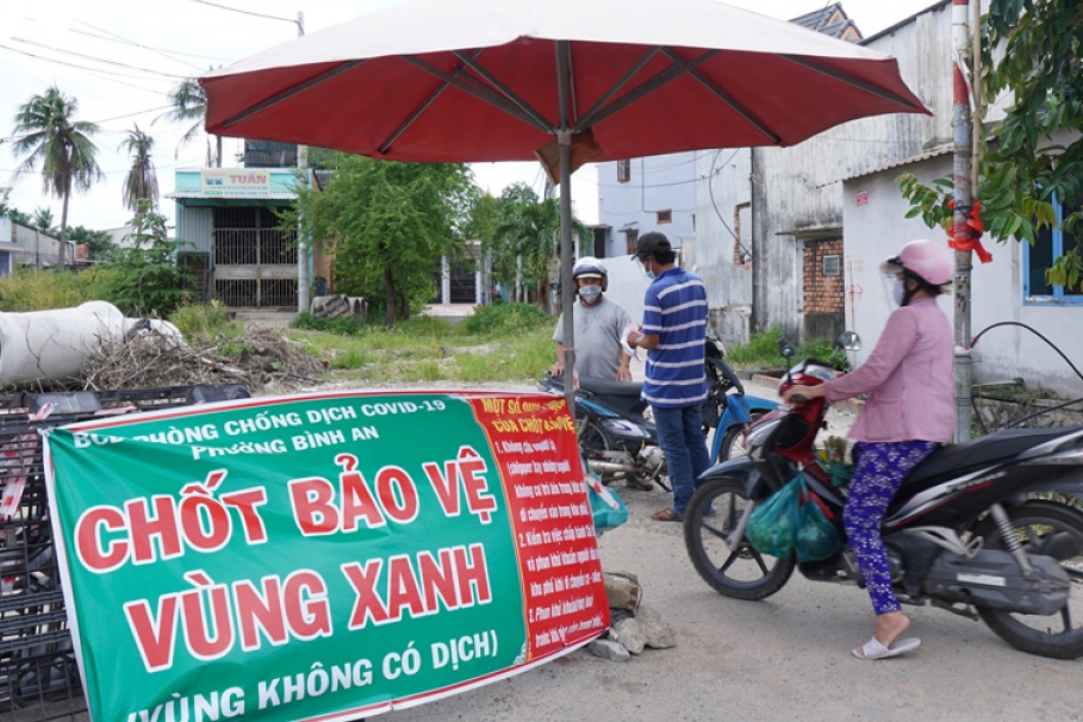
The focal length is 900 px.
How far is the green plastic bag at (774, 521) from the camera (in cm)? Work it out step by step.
Endpoints: (795, 476), (779, 558)
Actual size ≈ 37.9 cm
Size in the image = √((795 − 779)² + (558 − 476)²) = 84 px
Distance = focal length × actual size / size in the image = 900 × 37.9 / 84 = 406.1 cm
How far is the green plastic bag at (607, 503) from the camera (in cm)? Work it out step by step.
Endpoints: (590, 472), (604, 532)
Actual size ≈ 29.2 cm
Size in the image = √((604 − 590)² + (532 − 472)²) = 62 px
Distance = focal length × actual size / size in the image = 900 × 29.2 / 62 = 423.9 cm
